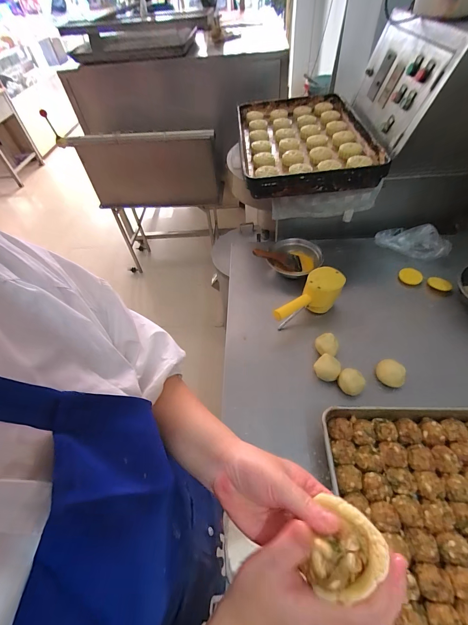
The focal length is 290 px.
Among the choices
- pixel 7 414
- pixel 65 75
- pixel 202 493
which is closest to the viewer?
pixel 7 414

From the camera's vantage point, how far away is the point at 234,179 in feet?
3.35

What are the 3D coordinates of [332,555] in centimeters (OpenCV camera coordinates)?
(7.6, 18.7, 22.1)

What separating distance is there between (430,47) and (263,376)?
0.95 metres

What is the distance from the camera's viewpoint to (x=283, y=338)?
74.3 centimetres

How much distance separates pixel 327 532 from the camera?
9.10 inches

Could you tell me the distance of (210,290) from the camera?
80.01 inches

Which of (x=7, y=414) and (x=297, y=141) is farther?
(x=297, y=141)

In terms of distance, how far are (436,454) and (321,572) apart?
16.59 inches

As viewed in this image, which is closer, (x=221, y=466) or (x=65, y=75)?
(x=221, y=466)

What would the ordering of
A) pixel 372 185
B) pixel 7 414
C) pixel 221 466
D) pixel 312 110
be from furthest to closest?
pixel 312 110 → pixel 372 185 → pixel 221 466 → pixel 7 414

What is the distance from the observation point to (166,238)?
7.156 feet

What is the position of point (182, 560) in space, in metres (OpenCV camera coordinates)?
(-0.053, 0.253, 0.293)

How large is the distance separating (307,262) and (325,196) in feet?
0.65

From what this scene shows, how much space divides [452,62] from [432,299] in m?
0.56

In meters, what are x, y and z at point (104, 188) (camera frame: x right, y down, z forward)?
(-0.720, -0.689, 1.600)

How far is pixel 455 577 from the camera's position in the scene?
0.41m

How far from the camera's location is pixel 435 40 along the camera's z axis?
726 mm

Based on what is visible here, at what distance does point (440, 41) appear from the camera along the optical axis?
71.4 centimetres

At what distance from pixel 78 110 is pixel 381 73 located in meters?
1.50

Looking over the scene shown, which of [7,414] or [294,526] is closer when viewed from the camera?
[7,414]

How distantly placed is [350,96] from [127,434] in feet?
5.83

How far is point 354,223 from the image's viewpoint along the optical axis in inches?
41.08
